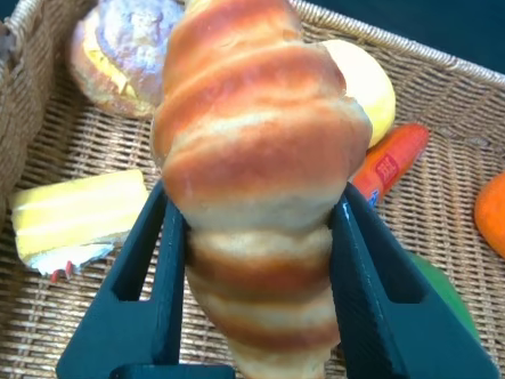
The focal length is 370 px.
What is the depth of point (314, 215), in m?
0.10
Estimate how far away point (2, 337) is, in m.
0.18
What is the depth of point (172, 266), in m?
0.09
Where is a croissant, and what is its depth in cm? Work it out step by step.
Position in the image: (255, 210)
Endpoints: (163, 178), (334, 204)
Apparent size = sqrt((334 - 163)^2 + (204 - 178)^2) = 173 px
Actual size: about 4.5 cm
Distance = focal length * actual size / apparent size = 370 * 4.5 / 173 = 9.6 cm
